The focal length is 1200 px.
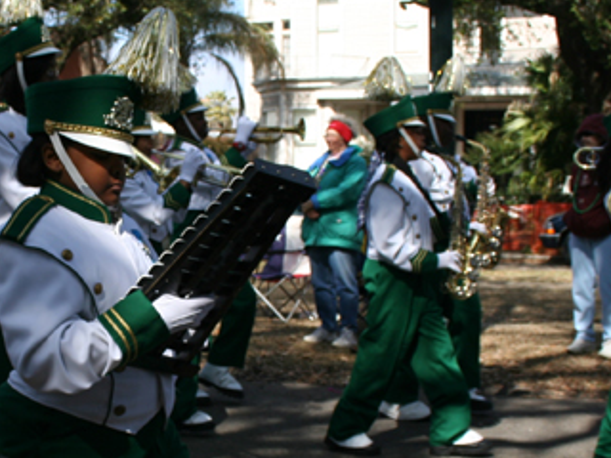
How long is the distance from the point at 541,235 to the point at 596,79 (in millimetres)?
2793

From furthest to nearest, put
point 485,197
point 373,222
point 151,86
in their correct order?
point 485,197
point 373,222
point 151,86

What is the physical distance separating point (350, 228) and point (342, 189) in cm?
47

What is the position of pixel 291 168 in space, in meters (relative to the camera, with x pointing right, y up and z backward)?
(-0.04, 0.15, -3.08)

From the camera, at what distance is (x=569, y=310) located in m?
14.1

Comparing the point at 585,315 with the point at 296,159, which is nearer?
the point at 585,315

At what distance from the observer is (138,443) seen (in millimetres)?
3236

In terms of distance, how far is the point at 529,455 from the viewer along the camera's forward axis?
24.5 ft

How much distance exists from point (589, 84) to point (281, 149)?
23.3 meters

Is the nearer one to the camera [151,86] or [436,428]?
[151,86]

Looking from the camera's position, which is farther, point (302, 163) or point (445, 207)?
point (302, 163)

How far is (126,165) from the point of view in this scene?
11.4 ft

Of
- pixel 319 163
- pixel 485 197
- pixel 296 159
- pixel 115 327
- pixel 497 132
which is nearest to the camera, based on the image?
pixel 115 327

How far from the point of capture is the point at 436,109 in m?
8.21

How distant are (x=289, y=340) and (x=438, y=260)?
4.93 meters

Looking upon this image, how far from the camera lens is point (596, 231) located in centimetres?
1059

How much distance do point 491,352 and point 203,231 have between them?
336 inches

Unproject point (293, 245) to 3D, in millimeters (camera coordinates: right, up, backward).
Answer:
(-165, -209, -15381)

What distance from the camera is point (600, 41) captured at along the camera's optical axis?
20.0m

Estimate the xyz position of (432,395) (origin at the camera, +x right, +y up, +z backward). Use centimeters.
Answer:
(76, -102, -745)

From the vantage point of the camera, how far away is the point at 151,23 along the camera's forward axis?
6.03 m

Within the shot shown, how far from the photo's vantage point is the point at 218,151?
11619mm

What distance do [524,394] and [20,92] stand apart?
485 centimetres
